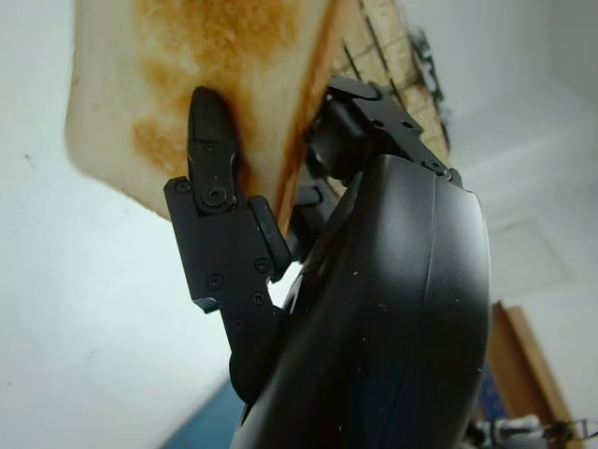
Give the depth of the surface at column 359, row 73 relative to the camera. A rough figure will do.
about 2.6 m
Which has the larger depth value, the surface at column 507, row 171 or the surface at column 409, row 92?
the surface at column 507, row 171
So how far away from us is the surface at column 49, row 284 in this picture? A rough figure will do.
about 0.2 m
